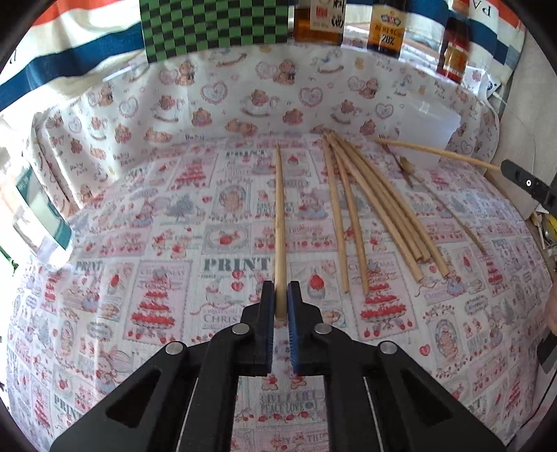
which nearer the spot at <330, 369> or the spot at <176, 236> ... The spot at <330, 369>.
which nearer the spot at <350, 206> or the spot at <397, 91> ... The spot at <350, 206>.
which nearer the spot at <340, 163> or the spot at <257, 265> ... The spot at <257, 265>.
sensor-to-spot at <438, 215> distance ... 20.4 cm.
